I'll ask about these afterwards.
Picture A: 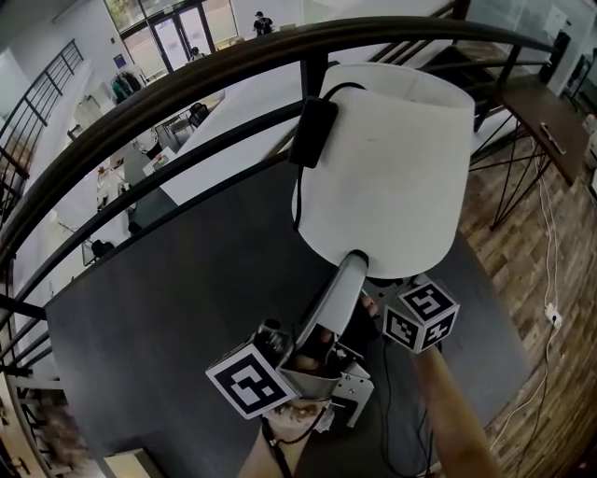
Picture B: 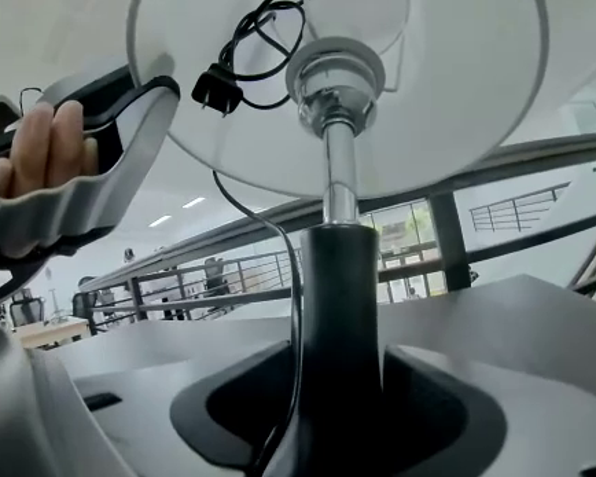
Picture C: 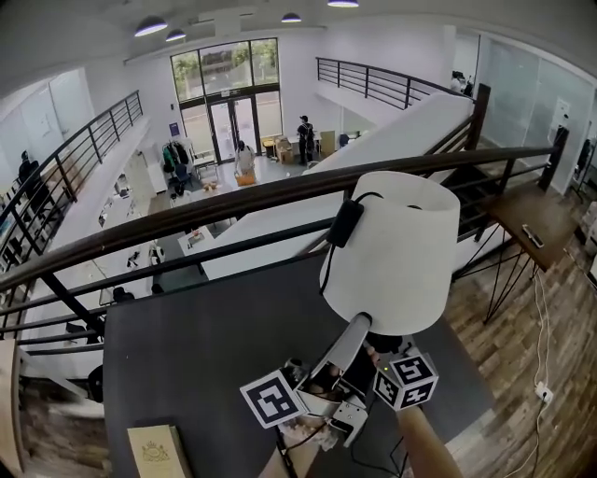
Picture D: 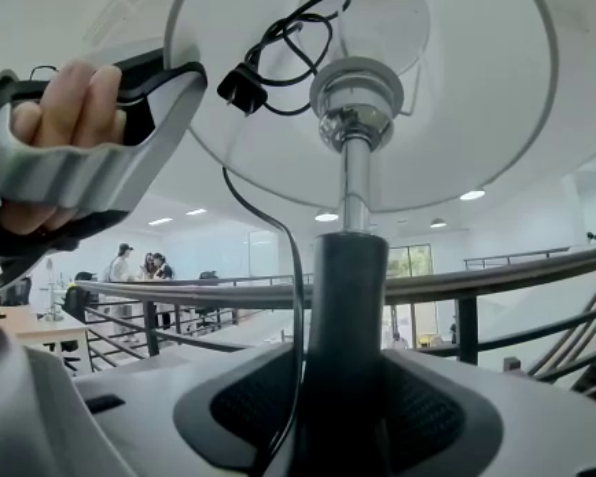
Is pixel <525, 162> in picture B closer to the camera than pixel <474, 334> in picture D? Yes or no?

Yes.

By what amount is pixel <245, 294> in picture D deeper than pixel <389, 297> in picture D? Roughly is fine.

Approximately 0.21 m.

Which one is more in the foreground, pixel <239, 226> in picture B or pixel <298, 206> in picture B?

Pixel <298, 206> in picture B.

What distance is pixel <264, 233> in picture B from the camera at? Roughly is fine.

Approximately 0.65 m.

